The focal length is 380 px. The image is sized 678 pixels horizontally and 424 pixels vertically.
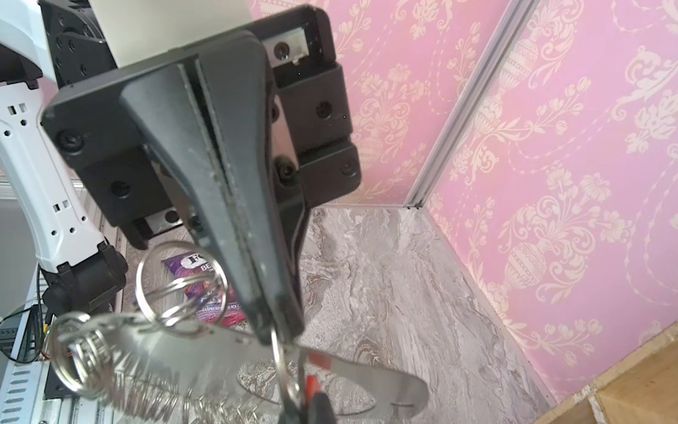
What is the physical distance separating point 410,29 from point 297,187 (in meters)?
0.720

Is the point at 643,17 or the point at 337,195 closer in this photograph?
the point at 337,195

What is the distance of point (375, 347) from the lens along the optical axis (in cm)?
67.4

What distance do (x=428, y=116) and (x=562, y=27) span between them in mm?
294

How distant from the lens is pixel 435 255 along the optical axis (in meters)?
0.914

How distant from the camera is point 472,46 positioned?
2.722 ft

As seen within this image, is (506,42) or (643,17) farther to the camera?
(506,42)

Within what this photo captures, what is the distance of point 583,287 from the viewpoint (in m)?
0.701

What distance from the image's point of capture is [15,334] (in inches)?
19.00

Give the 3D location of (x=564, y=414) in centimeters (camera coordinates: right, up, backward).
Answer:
(27.6, -23.4, -50.1)

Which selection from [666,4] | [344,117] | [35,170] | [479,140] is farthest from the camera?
[479,140]

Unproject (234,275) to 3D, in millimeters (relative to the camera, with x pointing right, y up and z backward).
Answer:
(-21, -12, -75)

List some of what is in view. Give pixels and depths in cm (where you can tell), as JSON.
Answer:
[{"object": "keys", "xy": [311, 386], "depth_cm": 9.6}, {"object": "keyring", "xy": [82, 353]}]

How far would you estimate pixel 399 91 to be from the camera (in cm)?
84.3

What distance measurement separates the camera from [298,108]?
139mm

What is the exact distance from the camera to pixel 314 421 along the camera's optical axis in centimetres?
8.3

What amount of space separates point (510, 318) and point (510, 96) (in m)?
0.439

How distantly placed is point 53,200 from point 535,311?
82.5 centimetres
